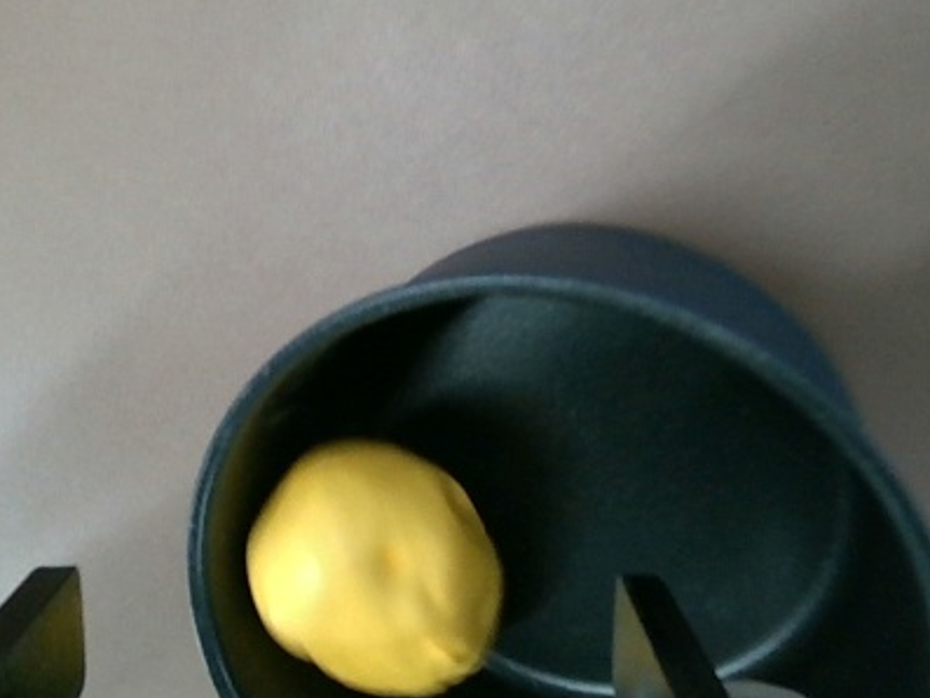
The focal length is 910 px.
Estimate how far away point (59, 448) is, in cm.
34.3
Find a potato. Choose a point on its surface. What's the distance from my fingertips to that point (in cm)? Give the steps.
Where the fingertips would meet: pixel (356, 591), depth ≈ 16.4 cm
Potato: pixel (373, 565), depth ≈ 22.7 cm
Ahead = object depth − fingertip depth = 22.7 − 16.4 = 6.3 cm
Right of the fingertips ≈ 0.0 cm
Down from the fingertips ≈ 1.7 cm
Distance = √(ahead² + right² + down²) = √(6.3² + 0.0² + 1.7²) = 6.5 cm
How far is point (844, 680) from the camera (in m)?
0.225
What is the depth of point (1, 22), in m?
0.309
